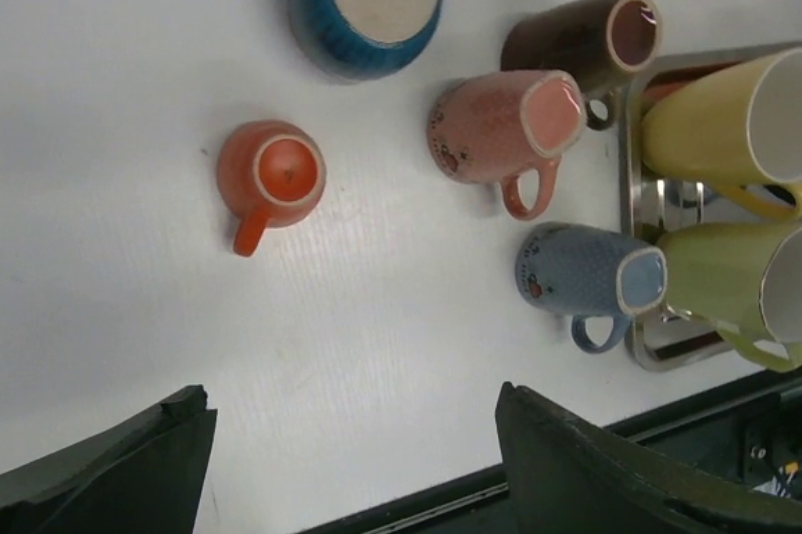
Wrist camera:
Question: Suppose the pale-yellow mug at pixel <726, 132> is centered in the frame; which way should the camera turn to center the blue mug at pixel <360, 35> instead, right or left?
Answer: left

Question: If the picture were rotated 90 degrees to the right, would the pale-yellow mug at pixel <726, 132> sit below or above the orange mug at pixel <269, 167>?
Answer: below

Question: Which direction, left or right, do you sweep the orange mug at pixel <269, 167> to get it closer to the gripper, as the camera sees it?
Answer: right

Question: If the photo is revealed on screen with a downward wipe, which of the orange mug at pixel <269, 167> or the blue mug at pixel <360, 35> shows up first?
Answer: the blue mug

